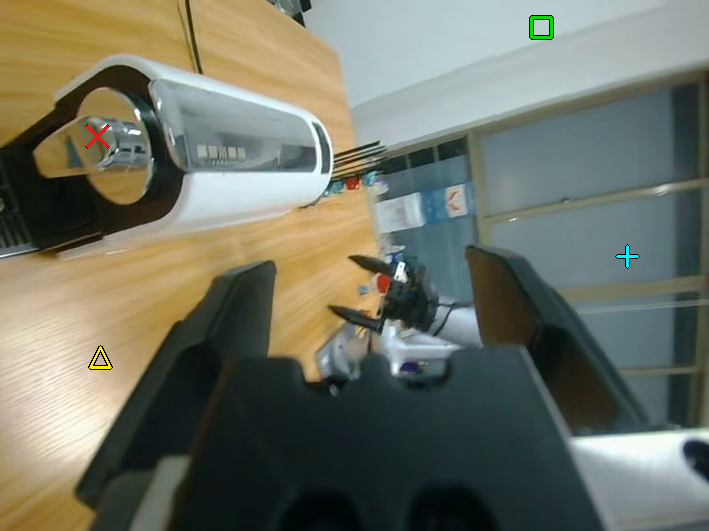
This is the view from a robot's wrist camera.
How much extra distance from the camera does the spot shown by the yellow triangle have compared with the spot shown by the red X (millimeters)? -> 146
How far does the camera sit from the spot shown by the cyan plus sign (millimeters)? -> 2029
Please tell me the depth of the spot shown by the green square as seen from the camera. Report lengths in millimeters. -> 1748
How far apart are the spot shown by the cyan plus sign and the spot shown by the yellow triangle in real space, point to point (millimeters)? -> 2572
